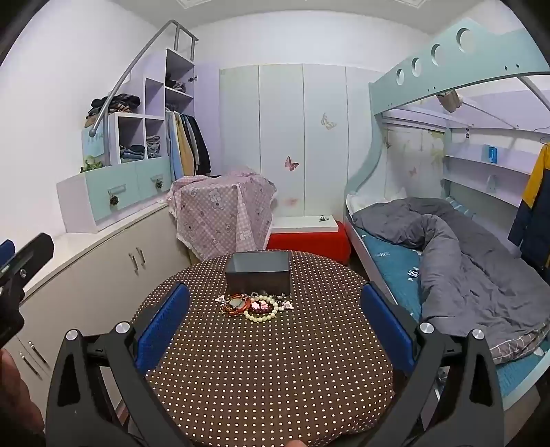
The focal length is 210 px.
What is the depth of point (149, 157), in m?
1.159
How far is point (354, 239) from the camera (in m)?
1.582
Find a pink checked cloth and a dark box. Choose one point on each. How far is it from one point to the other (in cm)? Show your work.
Pink checked cloth: pixel (224, 215), depth ~ 126.4 cm
Dark box: pixel (262, 272), depth ~ 44.7 cm
Gap across the image ~ 31.9 cm
Depth gap = 126.4 - 44.7 = 81.7 cm
Distance = sqrt(gap across the image**2 + depth gap**2) = sqrt(31.9**2 + 81.7**2) = 87.7 cm
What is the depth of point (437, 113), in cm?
114.8
